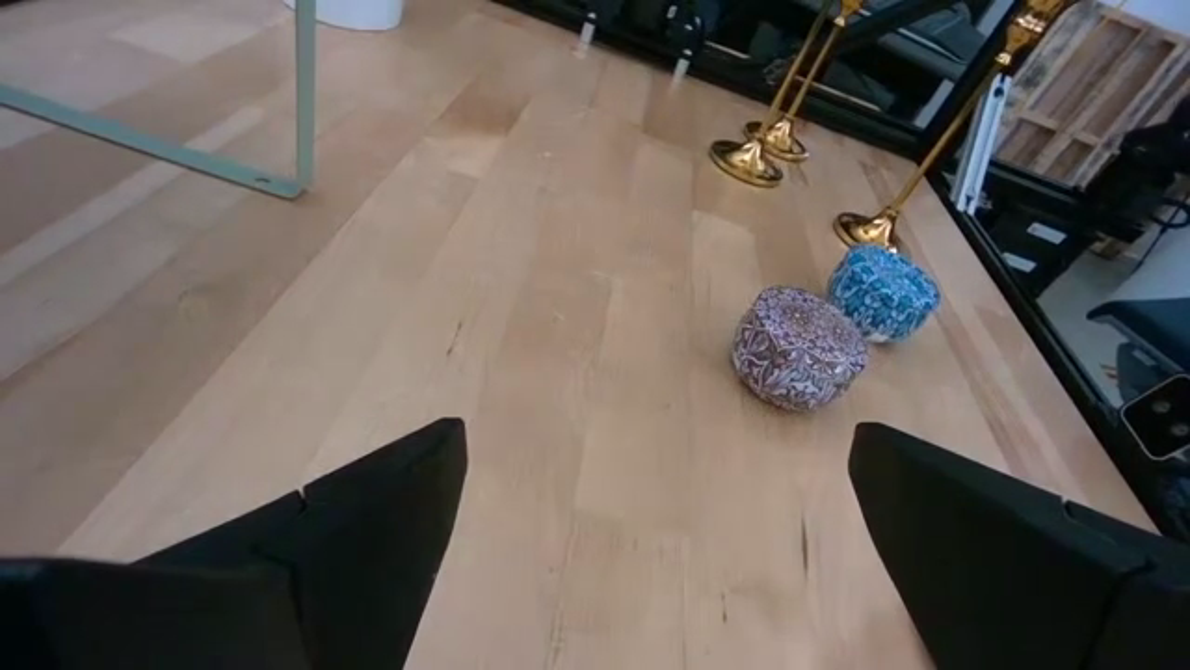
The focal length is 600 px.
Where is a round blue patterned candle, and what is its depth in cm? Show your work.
Location: (882, 289)
Edges: (845, 255), (917, 327)
Size in pixels = √((917 - 845)² + (327 - 255)²) = 102 px
Physical size ≈ 6.3 cm
Depth = focal length × physical size / size in pixels = 600 × 6.3 / 102 = 37.1 cm
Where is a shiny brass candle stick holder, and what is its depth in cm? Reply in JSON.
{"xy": [861, 229], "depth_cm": 49.1}
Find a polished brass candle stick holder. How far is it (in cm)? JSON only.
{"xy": [737, 157], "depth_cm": 51.8}
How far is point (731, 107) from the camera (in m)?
0.644
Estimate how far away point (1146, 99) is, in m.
0.689
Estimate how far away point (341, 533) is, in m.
0.067
